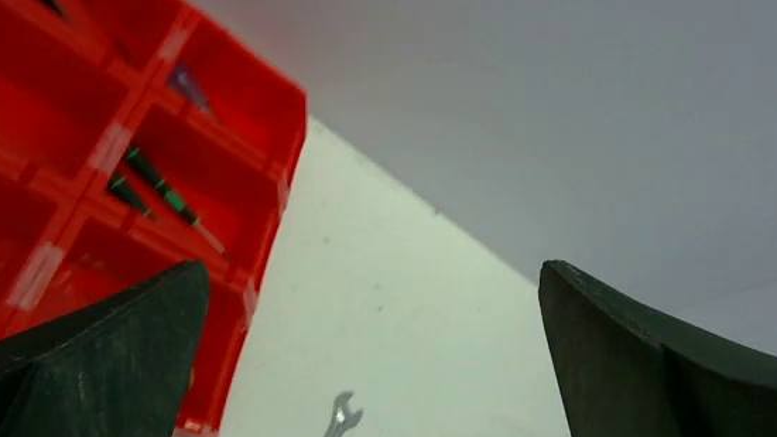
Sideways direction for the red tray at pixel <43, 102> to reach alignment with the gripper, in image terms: right.
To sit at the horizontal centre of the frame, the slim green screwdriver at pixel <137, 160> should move right.
